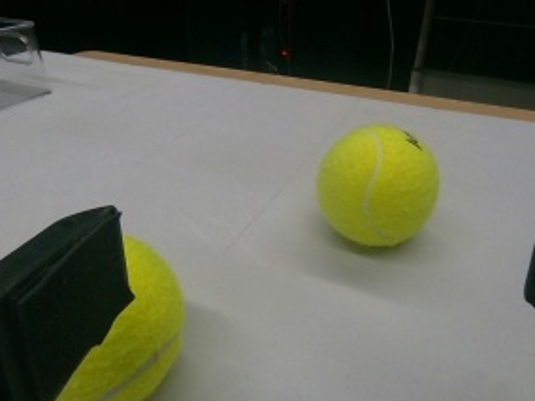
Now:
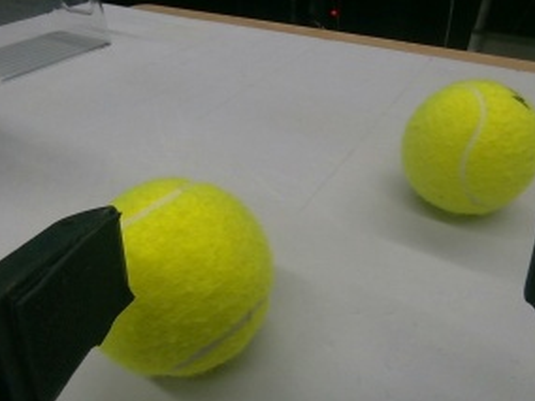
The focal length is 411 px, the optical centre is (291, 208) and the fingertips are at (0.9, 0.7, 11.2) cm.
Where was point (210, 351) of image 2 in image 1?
[117, 393]
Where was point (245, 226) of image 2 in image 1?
[152, 272]
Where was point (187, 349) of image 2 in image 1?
[91, 393]
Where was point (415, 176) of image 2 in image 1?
[329, 213]
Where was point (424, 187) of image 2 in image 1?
[338, 223]
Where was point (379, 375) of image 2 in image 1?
out of view
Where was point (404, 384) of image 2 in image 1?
out of view
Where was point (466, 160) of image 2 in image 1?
[367, 198]
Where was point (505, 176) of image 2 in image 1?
[403, 210]
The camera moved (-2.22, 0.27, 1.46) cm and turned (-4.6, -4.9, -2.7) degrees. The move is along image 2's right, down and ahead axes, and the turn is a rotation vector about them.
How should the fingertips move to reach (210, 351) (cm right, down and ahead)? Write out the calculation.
In image 1: (117, 393)
Lens distortion: small
Corrected for the turn = (117, 393) rotated by (4.6, 4.9, 2.7) degrees = (155, 343)
Shift in x = 155 - 210 = -55 px
Pixels from centre = 155 - 291 = -136 px
Depth = (focal length × move right - pixels from centre × move ahead) / shift = (411 × (-2.22) - (-136) × 1.46) / (-55) = (-912.42 - (-198.56)) / (-55) = -713.86 / (-55) = 13.0 cm
Right of the camera = (x - centre x) × depth / focal length = (210 - 291) × 13.0 / 411 = -2.6 cm
Down from the camera = (y - centre y) × depth / focal length = (351 - 208) × 13.0 / 411 = 4.5 cm
Offset = (right, down, depth) - fingertips = (-2.6, 4.5, 13.0) - (0.9, 0.7, 11.2) = (-3.5, 3.8, 1.8) cm
Between the fingers? no
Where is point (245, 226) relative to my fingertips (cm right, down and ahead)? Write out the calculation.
In image 1: (152, 272)
Lens distortion: small
Corrected for the turn = (152, 272) rotated by (4.6, 4.9, 2.7) degrees = (189, 232)
Shift in x = 189 - 245 = -56 px
Pixels from centre = 189 - 291 = -102 px
Depth = (focal length × move right - pixels from centre × move ahead) / shift = (411 × (-2.22) - (-102) × 1.46) / (-56) = (-912.42 - (-148.92)) / (-56) = -763.5 / (-56) = 13.6 cm
Right of the camera = (x - centre x) × depth / focal length = (245 - 291) × 13.6 / 411 = -1.5 cm
Down from the camera = (y - centre y) × depth / focal length = (226 - 208) × 13.6 / 411 = 0.6 cm
Offset = (right, down, depth) - fingertips = (-1.5, 0.6, 13.6) - (0.9, 0.7, 11.2) = (-2.4, -0.1, 2.4) cm
Between the fingers? no
